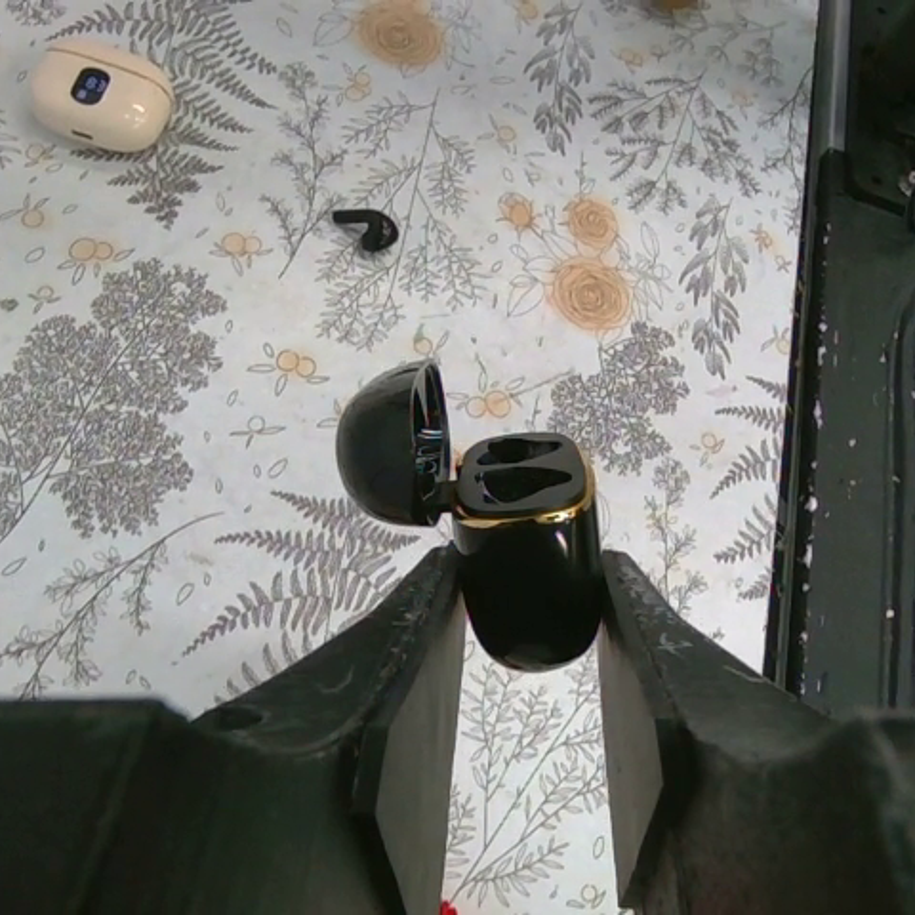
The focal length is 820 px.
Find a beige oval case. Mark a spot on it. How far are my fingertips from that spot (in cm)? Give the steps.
Where the fingertips would meet: at (529, 569), depth ≈ 14.9 cm
Beige oval case: at (119, 122), depth ≈ 34.3 cm
Ahead = object depth - fingertip depth = 34.3 - 14.9 = 19.4 cm
Right of the fingertips ≈ -17.6 cm
Down from the fingertips ≈ -16.4 cm
Straight-line distance = √(ahead² + right² + down²) = √(19.4² + (-17.6)² + (-16.4)²) = 30.9 cm
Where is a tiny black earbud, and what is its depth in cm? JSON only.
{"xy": [378, 239], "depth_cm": 37.0}
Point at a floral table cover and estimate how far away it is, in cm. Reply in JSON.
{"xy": [63, 334], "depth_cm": 32.6}
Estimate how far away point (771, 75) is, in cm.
48.5
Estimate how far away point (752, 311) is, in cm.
42.1
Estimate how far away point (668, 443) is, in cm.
38.2
